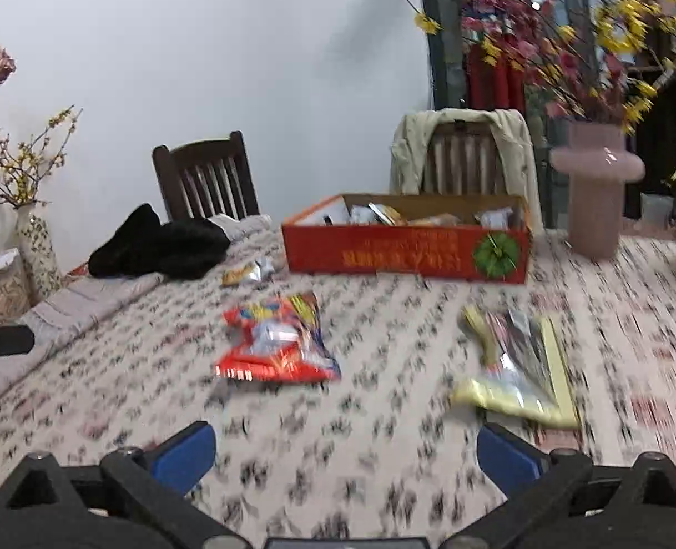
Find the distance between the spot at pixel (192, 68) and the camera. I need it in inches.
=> 45.7 inches
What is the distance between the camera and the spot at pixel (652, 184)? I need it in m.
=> 2.773 metres
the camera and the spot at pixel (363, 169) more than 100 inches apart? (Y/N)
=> N
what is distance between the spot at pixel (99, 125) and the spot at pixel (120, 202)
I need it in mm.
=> 215 millimetres
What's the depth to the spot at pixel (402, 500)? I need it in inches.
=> 8.1 inches
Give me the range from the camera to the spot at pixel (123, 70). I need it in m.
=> 0.907 metres
